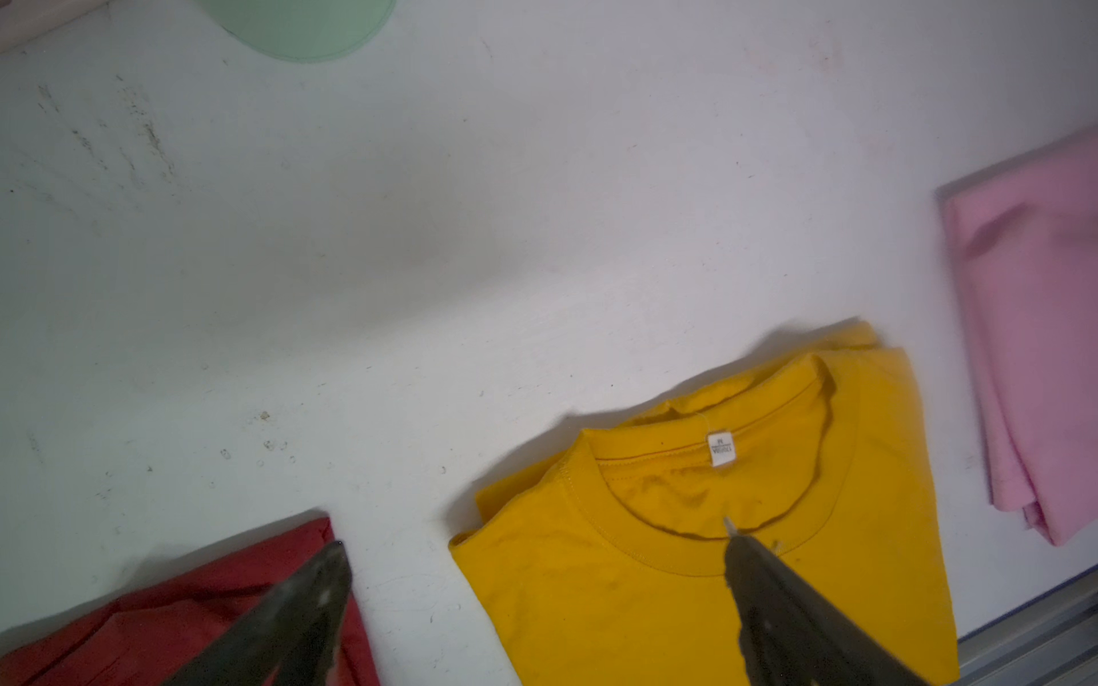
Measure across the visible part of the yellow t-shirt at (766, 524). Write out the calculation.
Real span ≈ 29.2 cm
Opposite edges: (462, 571), (934, 499)
Span in pixels = √((934 - 462)² + (571 - 499)²) = 477 px
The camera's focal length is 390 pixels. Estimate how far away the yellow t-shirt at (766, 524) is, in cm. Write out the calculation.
Depth = focal length × real span / span in pixels = 390 × 29.2 / 477 = 23.9 cm
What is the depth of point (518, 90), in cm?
21.1
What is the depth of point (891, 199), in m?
0.24
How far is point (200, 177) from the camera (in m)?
0.20
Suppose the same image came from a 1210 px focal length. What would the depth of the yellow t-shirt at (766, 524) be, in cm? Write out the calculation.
Depth = focal length × real span / span in pixels = 1210 × 29.2 / 477 = 74.1 cm
